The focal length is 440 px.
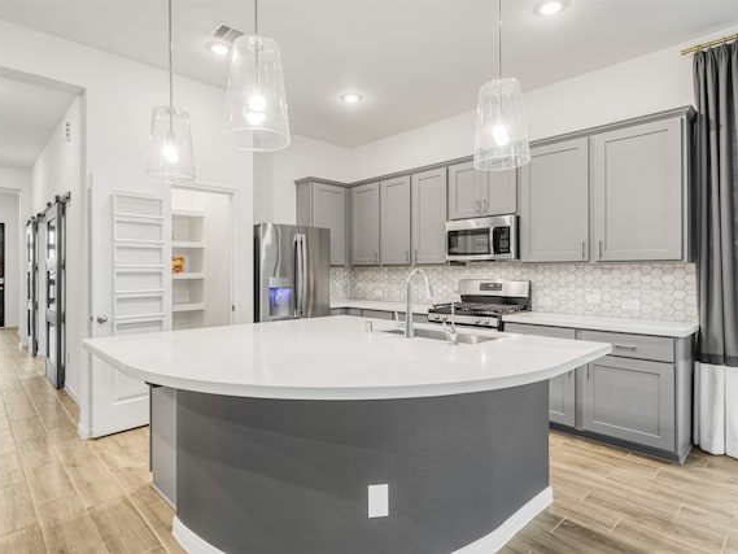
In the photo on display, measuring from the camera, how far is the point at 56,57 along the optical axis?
3179 millimetres

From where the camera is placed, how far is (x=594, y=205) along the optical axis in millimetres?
3461

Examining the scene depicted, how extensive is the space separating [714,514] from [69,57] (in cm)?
506

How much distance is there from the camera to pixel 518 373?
4.91 ft

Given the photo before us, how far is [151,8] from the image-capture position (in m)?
2.83

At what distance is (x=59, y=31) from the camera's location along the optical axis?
3.11 meters

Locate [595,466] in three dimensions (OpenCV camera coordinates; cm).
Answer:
(146, 122, 286)

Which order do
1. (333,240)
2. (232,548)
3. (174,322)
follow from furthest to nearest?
1. (333,240)
2. (174,322)
3. (232,548)

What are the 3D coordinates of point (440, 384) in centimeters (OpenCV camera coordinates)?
(22, 34, 137)

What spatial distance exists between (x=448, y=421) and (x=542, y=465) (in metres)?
0.90

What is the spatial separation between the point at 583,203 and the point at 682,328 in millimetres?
1156

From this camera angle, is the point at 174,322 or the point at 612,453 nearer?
the point at 612,453

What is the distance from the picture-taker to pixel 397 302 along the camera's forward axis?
525cm

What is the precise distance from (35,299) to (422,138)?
18.9 feet

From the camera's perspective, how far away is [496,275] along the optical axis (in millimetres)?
4410

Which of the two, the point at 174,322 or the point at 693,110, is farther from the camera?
the point at 174,322

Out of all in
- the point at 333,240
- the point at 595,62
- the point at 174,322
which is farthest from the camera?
the point at 333,240

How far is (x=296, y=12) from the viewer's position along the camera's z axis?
291cm

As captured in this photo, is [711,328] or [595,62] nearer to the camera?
[711,328]

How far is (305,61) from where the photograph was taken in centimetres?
358

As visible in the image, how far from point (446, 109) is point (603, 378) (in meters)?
3.00

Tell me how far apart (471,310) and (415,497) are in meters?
2.44

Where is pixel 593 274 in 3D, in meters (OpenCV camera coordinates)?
(1.90, -0.02, 3.76)
